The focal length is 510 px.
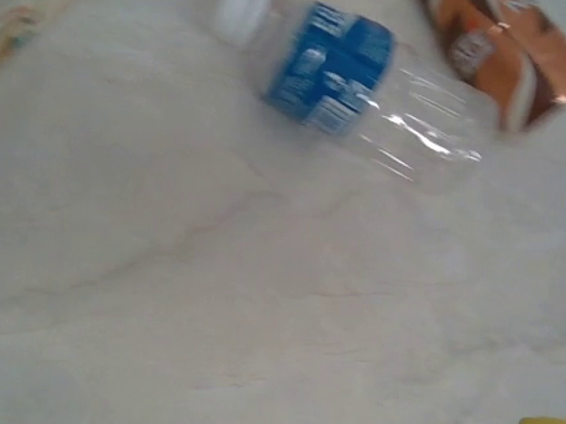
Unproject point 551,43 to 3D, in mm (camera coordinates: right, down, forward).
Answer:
(167, -104, 338)

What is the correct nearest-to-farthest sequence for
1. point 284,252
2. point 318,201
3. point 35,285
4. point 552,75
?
1. point 35,285
2. point 284,252
3. point 318,201
4. point 552,75

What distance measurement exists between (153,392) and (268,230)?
103 mm

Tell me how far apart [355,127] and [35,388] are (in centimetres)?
20.5

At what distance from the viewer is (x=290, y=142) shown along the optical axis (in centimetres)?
30.4

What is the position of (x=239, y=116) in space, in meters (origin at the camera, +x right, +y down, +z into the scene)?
(-0.025, -0.054, 0.295)

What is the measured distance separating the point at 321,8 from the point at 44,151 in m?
0.152

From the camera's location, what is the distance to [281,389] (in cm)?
25.0

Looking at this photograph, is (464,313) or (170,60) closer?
(170,60)

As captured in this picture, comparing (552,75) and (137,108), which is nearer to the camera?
(137,108)

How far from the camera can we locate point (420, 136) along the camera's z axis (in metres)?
0.287

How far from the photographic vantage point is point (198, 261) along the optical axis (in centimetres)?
25.5

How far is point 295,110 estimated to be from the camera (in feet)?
0.917

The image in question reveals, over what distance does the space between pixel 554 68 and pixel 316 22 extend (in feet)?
0.558

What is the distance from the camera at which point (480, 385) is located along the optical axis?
0.302 metres

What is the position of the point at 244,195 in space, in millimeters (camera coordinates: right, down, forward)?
(-21, -9, 279)

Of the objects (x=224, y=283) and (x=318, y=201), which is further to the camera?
(x=318, y=201)

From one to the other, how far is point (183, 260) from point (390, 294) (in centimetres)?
12.3

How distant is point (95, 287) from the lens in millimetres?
229

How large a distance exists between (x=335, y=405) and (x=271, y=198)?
0.115 m

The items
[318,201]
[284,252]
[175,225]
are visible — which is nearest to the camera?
[175,225]

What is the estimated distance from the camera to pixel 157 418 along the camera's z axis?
22.1cm

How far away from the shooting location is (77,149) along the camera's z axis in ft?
0.815
